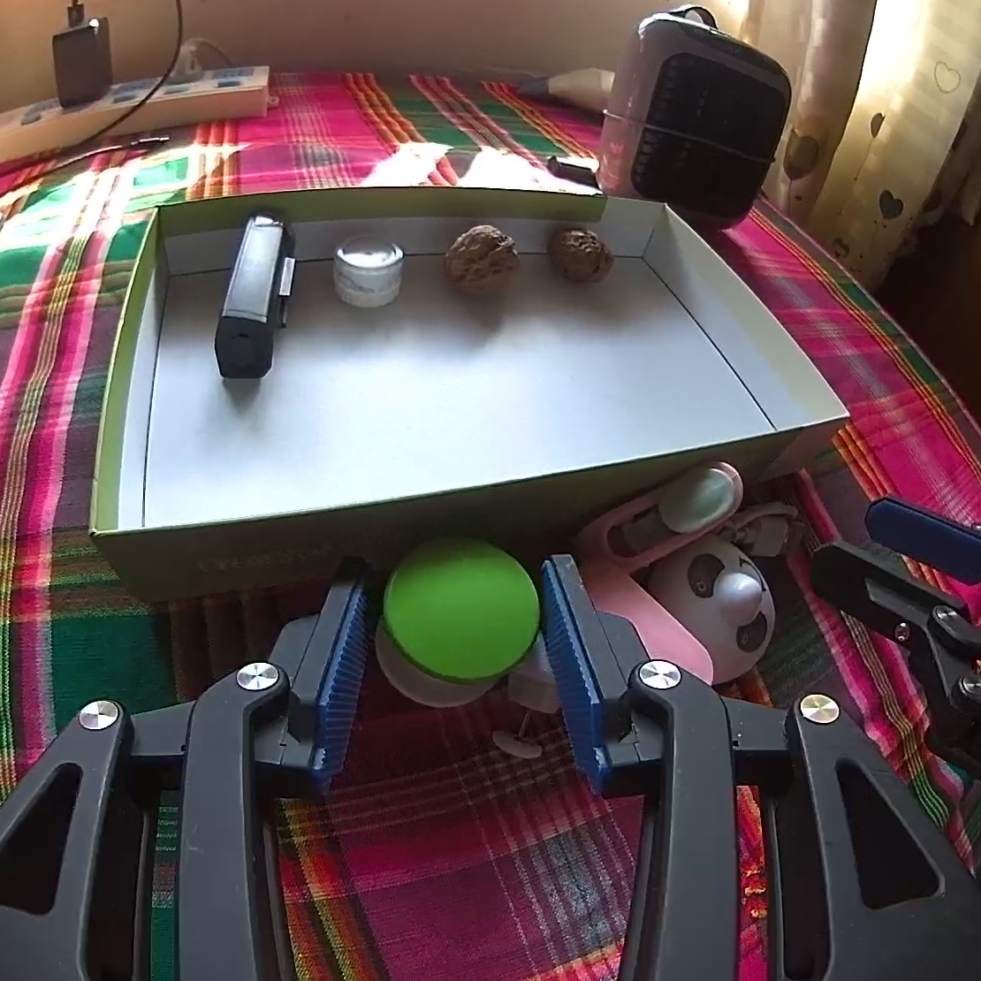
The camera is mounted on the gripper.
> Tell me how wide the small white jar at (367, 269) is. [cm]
2.6 centimeters
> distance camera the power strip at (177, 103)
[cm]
29.8 centimeters
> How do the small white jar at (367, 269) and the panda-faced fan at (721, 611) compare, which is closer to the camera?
the panda-faced fan
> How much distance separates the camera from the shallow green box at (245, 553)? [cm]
11.4 centimeters
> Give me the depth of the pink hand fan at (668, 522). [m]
0.134 meters
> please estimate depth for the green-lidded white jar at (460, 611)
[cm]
10.8 centimeters
